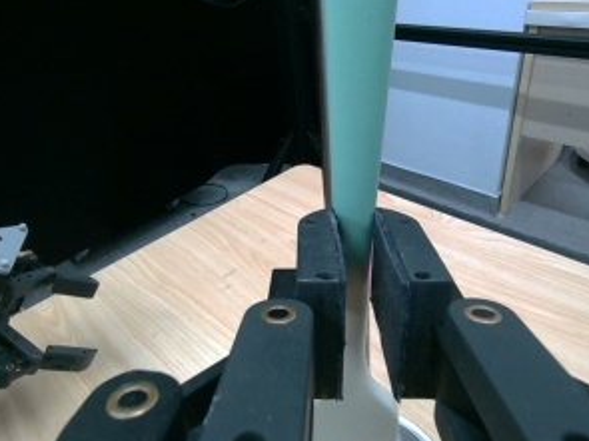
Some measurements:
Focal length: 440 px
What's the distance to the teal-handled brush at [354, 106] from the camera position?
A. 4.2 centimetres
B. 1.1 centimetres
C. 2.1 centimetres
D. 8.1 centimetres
D
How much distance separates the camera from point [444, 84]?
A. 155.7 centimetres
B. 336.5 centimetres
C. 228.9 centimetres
A
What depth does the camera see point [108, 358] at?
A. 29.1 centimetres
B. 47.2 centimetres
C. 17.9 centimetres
B
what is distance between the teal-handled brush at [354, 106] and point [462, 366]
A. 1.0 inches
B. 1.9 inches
B
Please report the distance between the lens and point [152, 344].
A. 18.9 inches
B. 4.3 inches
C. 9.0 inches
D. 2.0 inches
A
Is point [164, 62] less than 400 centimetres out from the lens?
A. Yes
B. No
A
